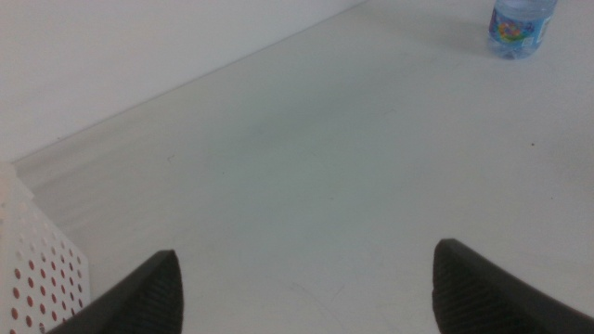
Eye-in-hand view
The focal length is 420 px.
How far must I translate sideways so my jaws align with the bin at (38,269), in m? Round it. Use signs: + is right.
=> -0.21
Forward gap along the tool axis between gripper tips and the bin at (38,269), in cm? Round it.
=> 19
